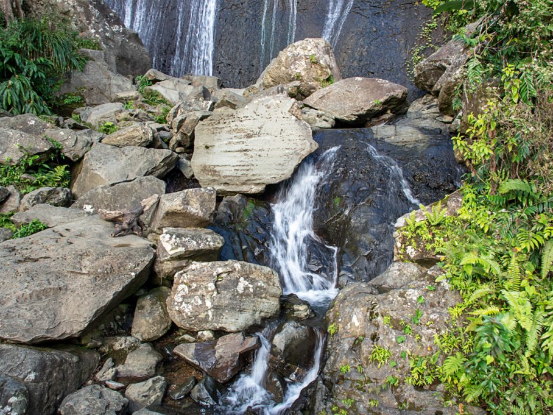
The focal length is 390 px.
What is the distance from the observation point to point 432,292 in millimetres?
4530

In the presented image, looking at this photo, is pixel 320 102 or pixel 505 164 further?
pixel 320 102

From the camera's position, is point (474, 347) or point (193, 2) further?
point (193, 2)

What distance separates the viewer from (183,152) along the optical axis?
8946mm

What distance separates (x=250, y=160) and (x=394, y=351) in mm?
4839

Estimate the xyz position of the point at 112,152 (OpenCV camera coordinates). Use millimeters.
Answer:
(-3290, -1098, 7786)

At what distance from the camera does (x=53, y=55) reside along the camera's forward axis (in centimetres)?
1041

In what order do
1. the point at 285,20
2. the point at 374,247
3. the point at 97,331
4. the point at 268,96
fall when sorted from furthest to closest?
1. the point at 285,20
2. the point at 268,96
3. the point at 374,247
4. the point at 97,331

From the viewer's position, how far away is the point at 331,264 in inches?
263

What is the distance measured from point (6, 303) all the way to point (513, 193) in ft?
19.2

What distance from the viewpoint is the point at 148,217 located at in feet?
20.6

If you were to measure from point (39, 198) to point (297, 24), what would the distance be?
10.7 meters

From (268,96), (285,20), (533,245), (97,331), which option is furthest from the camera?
(285,20)

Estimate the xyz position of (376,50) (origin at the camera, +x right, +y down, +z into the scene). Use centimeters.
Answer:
(314, -497, 1251)

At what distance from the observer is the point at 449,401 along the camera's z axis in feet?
12.6

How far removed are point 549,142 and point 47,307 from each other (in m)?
5.80

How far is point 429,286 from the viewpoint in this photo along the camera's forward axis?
456cm

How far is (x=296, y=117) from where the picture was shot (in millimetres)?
8648

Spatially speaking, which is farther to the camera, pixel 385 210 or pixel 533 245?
pixel 385 210

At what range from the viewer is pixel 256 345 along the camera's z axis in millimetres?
4921

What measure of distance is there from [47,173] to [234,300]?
4889 millimetres

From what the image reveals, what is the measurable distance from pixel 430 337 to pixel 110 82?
1094 centimetres

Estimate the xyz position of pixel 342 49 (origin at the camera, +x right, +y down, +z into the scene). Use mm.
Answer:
(2157, -5182, 12922)
